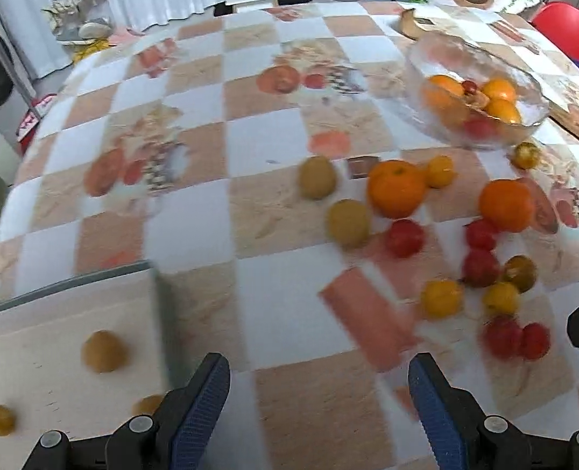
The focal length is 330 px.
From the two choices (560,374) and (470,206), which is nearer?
(560,374)

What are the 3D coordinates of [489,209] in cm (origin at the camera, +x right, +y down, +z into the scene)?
(12.2, -1.8, 17.7)

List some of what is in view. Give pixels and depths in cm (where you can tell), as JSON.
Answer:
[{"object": "glass bowl", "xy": [477, 93]}, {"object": "grey tray", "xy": [47, 289], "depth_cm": 15.5}]

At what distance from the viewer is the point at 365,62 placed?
0.300 metres

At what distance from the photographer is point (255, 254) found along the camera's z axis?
19.7 centimetres

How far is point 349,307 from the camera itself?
0.175 meters

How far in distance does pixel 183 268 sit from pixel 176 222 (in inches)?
1.40

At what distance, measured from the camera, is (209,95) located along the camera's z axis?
286 mm

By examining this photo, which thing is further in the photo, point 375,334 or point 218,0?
point 218,0

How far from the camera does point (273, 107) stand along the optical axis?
10.54 inches

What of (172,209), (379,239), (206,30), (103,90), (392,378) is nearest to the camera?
(392,378)

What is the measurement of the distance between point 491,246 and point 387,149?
10.5 centimetres

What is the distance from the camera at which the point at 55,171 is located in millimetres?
257

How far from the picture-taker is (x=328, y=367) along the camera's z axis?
160mm

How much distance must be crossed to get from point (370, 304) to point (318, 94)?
0.627ft

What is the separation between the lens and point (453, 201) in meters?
0.206

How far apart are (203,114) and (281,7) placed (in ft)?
0.837

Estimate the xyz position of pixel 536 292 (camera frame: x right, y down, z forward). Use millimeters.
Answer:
(157, 33, 167)
